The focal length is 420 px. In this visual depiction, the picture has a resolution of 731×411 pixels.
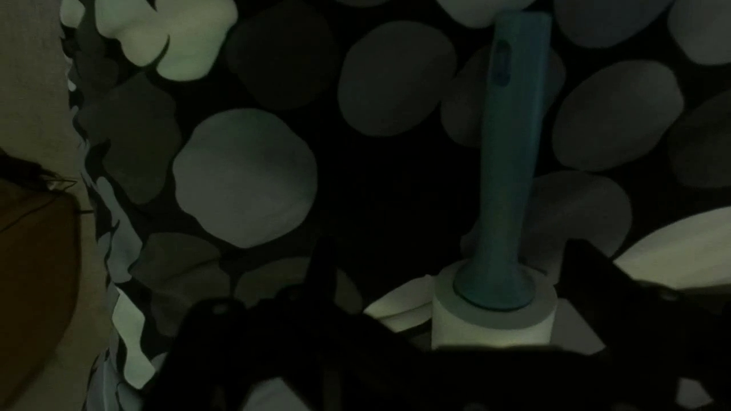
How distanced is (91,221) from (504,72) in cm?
129.5

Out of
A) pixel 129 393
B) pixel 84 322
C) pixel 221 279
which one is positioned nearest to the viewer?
pixel 221 279

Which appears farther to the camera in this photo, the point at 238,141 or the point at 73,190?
the point at 73,190

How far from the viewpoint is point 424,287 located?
0.246m

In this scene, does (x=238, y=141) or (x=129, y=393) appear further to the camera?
(x=129, y=393)

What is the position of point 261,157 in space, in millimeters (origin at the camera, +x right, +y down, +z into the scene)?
(-55, -25, 217)

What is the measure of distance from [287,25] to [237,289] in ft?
0.512

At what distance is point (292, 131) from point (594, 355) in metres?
0.221

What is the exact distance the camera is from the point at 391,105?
0.195 m

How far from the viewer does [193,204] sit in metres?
0.239

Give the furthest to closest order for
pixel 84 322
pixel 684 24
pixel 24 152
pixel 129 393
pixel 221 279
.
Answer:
pixel 84 322, pixel 24 152, pixel 129 393, pixel 221 279, pixel 684 24

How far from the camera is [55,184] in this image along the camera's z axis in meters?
1.070

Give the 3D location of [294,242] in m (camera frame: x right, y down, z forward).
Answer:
(-0.042, 0.021, 0.239)

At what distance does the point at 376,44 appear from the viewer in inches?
7.19

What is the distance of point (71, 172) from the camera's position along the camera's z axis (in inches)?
41.67

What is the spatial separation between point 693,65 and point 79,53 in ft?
1.169

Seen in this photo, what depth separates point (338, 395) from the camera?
9.9 cm

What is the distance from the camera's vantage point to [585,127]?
0.198m

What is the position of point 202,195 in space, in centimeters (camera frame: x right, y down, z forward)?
(-9.3, -0.6, 23.5)

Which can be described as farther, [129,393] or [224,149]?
[129,393]

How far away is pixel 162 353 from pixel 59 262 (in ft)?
3.600

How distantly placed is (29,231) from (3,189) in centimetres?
14.5

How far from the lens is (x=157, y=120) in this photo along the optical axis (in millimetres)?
232
